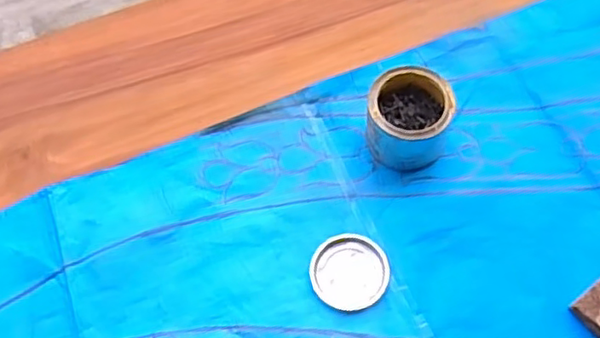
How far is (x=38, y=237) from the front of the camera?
0.56 metres

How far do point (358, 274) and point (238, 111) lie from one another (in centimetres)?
19.7

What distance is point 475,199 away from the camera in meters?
0.54

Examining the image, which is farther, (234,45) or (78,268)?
(234,45)

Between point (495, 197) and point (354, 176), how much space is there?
12.5 cm

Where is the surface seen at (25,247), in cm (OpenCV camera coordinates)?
(-24.4, 7.0, 55.5)

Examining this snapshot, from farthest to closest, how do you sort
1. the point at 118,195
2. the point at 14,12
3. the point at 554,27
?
the point at 14,12 > the point at 554,27 > the point at 118,195

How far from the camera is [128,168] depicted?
57.5cm

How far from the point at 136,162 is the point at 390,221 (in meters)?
0.24

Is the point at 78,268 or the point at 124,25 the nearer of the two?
the point at 78,268

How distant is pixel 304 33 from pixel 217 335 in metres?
0.31

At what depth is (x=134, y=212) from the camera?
0.56 meters

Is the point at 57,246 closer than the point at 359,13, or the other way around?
the point at 57,246

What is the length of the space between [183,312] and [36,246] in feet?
0.50

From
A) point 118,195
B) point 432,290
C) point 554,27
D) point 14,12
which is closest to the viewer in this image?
point 432,290

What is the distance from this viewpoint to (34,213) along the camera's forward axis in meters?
0.56

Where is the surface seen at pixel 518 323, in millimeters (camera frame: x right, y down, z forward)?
(174, 123, 494)

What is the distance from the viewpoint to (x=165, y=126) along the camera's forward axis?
599 millimetres

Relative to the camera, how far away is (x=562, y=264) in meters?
0.52

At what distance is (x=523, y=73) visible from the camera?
598mm

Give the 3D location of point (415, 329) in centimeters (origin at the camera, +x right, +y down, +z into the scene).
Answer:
(9.2, 12.8, 49.7)

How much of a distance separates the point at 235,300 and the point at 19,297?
7.38 inches

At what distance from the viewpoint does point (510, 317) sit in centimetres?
49.5
